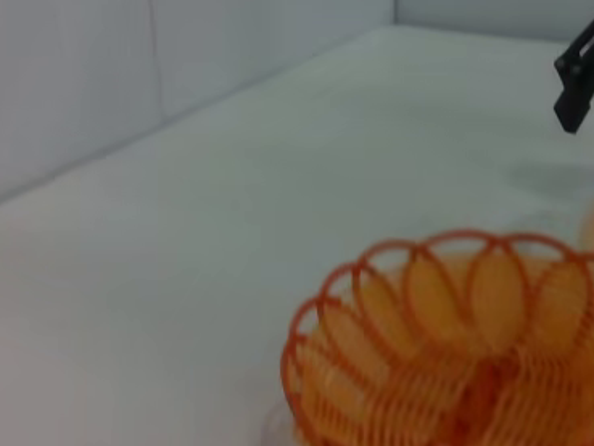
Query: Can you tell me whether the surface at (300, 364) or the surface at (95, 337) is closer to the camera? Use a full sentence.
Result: For the surface at (300, 364) versus the surface at (95, 337), closer to the camera is the surface at (300, 364).
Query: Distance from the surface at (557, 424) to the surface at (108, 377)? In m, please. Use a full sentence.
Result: Between the surface at (108, 377) and the surface at (557, 424), the distance is 0.189 metres.
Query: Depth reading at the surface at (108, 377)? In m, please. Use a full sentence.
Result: The distance between the lens and the surface at (108, 377) is 0.426 metres.
